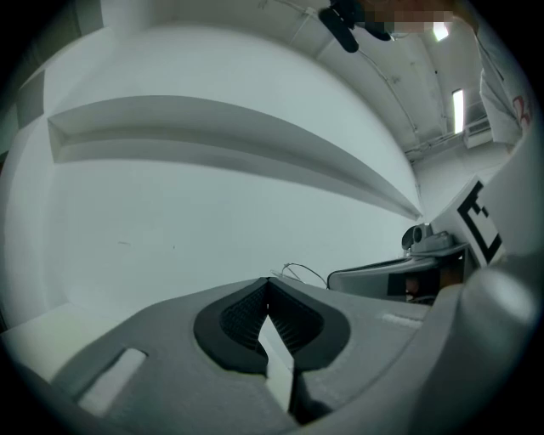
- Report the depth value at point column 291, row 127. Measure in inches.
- About 16.3 in.
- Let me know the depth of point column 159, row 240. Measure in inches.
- About 12.4 in.
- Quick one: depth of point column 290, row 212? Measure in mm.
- About 525 mm.
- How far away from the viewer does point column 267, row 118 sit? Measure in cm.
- About 37.7 cm.
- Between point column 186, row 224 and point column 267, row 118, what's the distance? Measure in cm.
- About 44.2 cm.
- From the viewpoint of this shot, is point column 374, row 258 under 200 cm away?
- Yes.
